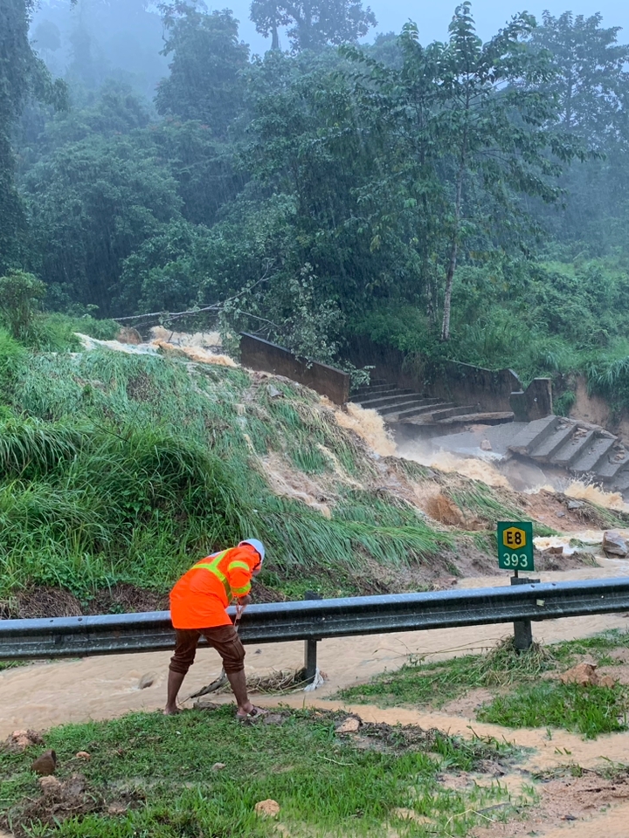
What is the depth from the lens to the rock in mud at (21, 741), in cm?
480.9
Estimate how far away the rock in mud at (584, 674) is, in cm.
564.1
